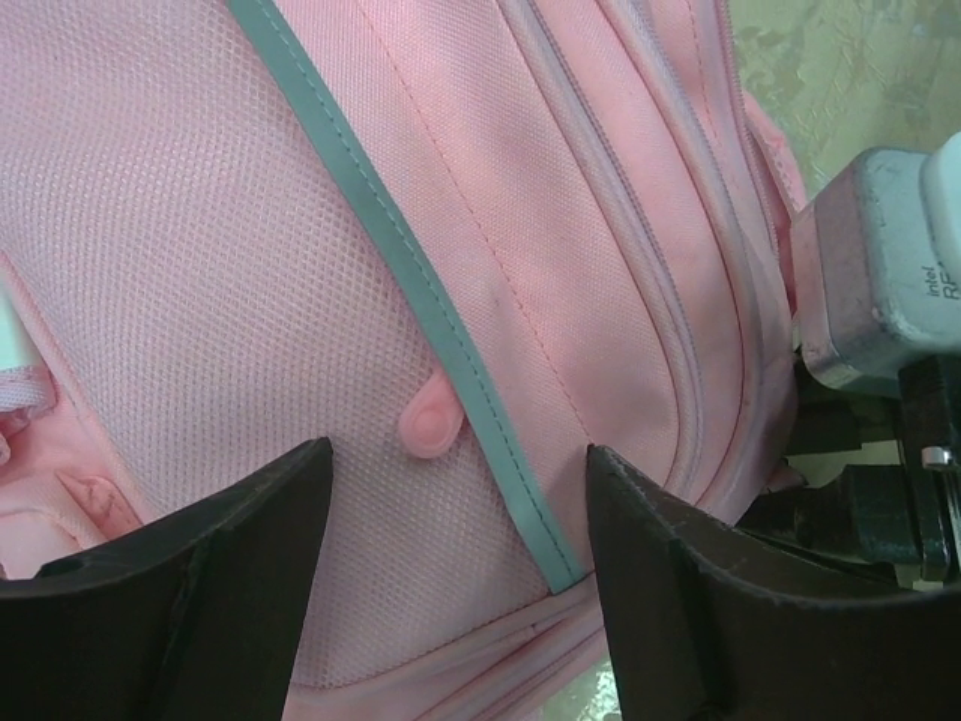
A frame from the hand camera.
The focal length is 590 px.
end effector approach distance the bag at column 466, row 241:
1.5 inches
